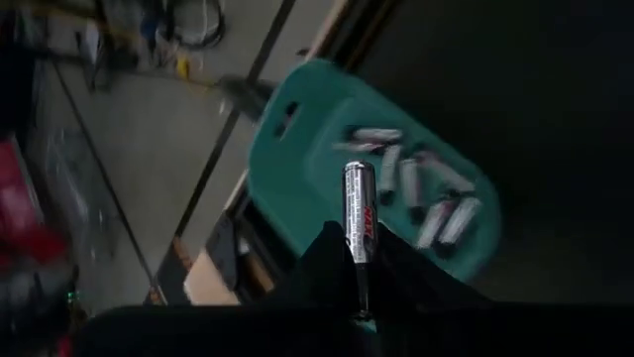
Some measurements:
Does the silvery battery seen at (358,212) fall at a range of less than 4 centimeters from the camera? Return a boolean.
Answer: False
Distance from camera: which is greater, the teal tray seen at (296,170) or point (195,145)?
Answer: Point (195,145) is farther.
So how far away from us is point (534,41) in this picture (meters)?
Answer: Roughly 0.177 meters from the viewpoint.
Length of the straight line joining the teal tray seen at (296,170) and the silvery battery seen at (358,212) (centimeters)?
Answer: Estimated: 16.9 centimeters.
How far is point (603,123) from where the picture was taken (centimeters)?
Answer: Roughly 16.1 centimeters from the viewpoint.
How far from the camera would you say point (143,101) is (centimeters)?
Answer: The camera is 223.8 centimeters from point (143,101).
